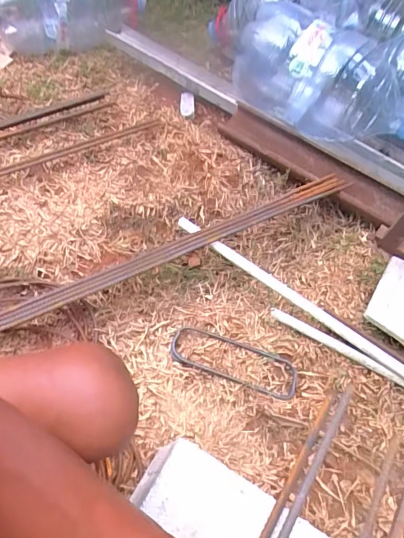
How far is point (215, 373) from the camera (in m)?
0.778
